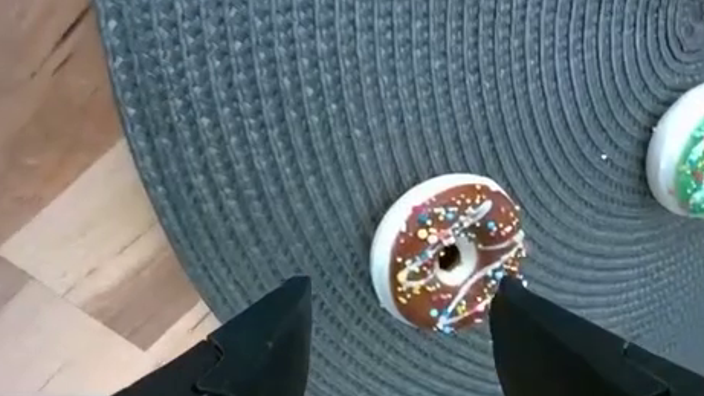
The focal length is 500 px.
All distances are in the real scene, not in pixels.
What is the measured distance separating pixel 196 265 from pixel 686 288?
0.23 metres

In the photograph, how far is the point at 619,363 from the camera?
0.07 m

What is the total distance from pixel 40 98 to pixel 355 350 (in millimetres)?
113

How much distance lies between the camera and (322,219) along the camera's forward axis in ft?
0.47

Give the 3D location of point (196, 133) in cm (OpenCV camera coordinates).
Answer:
(-3.8, -1.6, 12.4)

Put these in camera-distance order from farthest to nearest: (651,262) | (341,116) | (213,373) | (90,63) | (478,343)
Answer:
(651,262) > (478,343) > (341,116) > (90,63) > (213,373)

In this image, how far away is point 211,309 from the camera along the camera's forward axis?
14.1 cm

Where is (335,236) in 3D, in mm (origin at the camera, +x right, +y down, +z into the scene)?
(-5, 11, 147)

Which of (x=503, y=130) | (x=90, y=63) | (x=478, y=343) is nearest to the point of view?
(x=90, y=63)

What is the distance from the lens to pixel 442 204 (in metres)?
0.14

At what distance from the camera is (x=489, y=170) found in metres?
0.16

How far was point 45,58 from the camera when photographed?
109mm

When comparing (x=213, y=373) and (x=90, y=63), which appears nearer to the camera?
(x=213, y=373)

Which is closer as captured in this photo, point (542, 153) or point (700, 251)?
point (542, 153)

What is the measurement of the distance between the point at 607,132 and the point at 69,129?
0.558 feet

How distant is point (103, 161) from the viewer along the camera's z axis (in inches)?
4.73

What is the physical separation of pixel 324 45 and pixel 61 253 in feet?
0.27

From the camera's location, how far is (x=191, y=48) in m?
0.12

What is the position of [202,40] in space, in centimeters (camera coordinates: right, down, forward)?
(-3.5, -3.7, 11.8)

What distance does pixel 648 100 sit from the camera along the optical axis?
18.2cm

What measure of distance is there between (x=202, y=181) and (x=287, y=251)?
0.03 m
